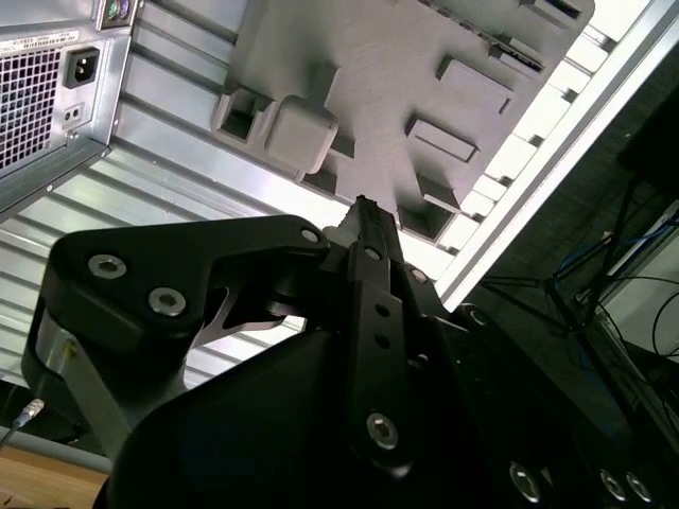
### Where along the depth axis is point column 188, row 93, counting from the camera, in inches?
13.0in

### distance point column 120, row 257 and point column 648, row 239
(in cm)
133.4cm

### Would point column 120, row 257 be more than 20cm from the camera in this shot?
no

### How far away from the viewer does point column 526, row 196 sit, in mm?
366mm

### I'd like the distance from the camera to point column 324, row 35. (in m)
0.300m

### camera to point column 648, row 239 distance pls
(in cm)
109.7cm

